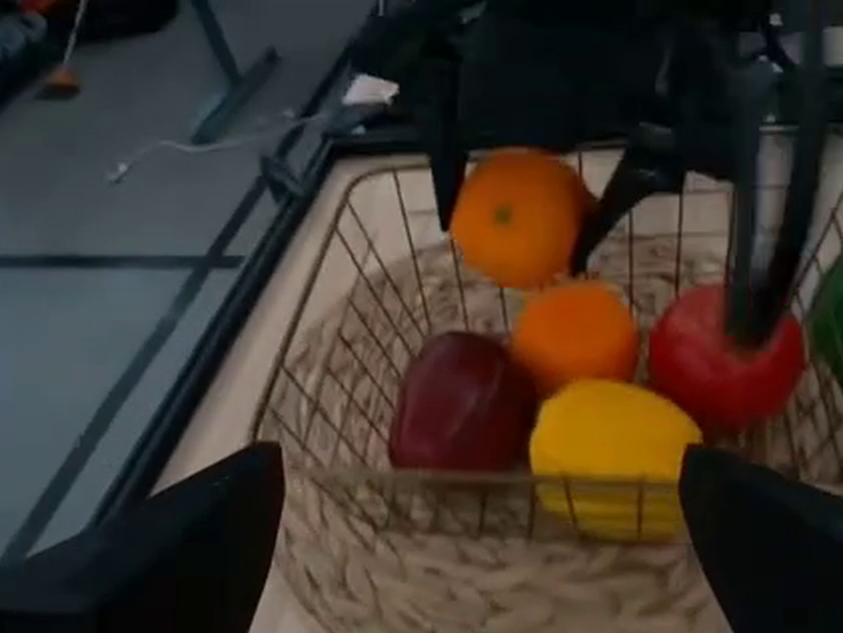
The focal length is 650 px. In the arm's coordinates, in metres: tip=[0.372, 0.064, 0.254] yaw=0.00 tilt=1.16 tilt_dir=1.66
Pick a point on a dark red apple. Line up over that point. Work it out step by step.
Dark red apple: at (464, 400)
Going straight down, the gripper lands: below the picture
Gap right in the picture ≈ -0.032 m
Gap up in the picture ≈ 0.174 m
Picture right, in the arm's axes = (cos(yaw), sin(yaw)) = (cos(0.00), sin(0.00)) = (1.000, 0.000)
Picture up, in the arm's axes = (-sin(yaw), cos(yaw)) = (0.000, 1.000)
Move = gap right × picture right + gap up × picture up = -0.032 × (1.000, 0.000) + 0.174 × (0.000, 1.000) = (-0.032, 0.174) m
New position = tip + move = (0.372, 0.064) + (-0.032, 0.174) = (0.340, 0.238) m
Length of the move = √((-0.032)² + 0.174²) = 0.177 m
Lined up to begin with (within 0.02 m)? 0.177 ≥ 0.02, so no
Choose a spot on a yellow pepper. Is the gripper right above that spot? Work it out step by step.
Yellow pepper: at (612, 450)
Going straight down, the gripper lands: below the picture
Gap right in the picture ≈ 0.038 m
Gap up in the picture ≈ 0.130 m
Picture right, in the arm's axes = (cos(yaw), sin(yaw)) = (cos(0.00), sin(0.00)) = (1.000, 0.000)
Picture up, in the arm's axes = (-sin(yaw), cos(yaw)) = (0.000, 1.000)
Move = gap right × picture right + gap up × picture up = 0.038 × (1.000, 0.000) + 0.130 × (0.000, 1.000) = (0.038, 0.130) m
New position = tip + move = (0.372, 0.064) + (0.038, 0.130) = (0.410, 0.194) m
Length of the move = √(0.038² + 0.130²) = 0.135 m
Lined up (within 0.02 m)? 0.135 ≥ 0.02, so no
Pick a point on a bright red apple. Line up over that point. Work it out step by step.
Bright red apple: at (718, 368)
Going straight down, the gripper lands: below the picture
Gap right in the picture ≈ 0.100 m
Gap up in the picture ≈ 0.172 m
Picture right, in the arm's axes = (cos(yaw), sin(yaw)) = (cos(0.00), sin(0.00)) = (1.000, 0.000)
Picture up, in the arm's axes = (-sin(yaw), cos(yaw)) = (0.000, 1.000)
Move = gap right × picture right + gap up × picture up = 0.100 × (1.000, 0.000) + 0.172 × (0.000, 1.000) = (0.100, 0.172) m
New position = tip + move = (0.372, 0.064) + (0.100, 0.172) = (0.472, 0.236) m
Length of the move = √(0.100² + 0.172²) = 0.199 m
Lined up to begin with (within 0.02 m)? 0.199 ≥ 0.02, so no
